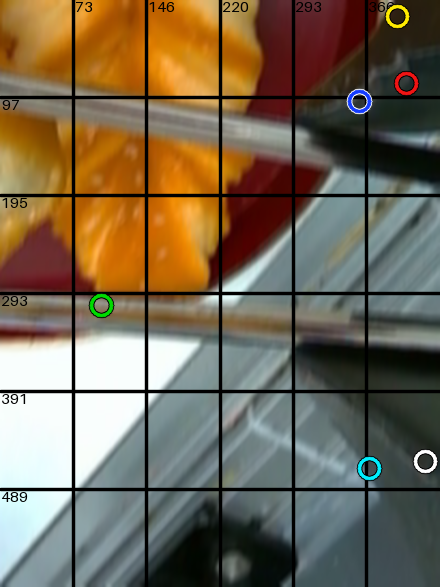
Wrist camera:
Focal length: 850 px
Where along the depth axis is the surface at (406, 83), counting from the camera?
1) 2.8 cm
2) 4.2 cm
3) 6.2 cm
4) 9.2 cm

4

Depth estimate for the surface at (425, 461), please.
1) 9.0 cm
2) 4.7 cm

1

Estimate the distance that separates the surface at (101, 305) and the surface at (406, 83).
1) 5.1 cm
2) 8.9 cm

2

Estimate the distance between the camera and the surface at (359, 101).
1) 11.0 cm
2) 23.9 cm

1

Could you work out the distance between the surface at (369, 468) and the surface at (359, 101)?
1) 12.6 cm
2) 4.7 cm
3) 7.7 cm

2

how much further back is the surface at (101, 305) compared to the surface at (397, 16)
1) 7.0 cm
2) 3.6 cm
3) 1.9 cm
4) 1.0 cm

1

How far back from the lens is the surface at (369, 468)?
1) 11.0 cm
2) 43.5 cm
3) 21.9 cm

1

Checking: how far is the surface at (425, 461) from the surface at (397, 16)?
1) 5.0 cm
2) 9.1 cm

1

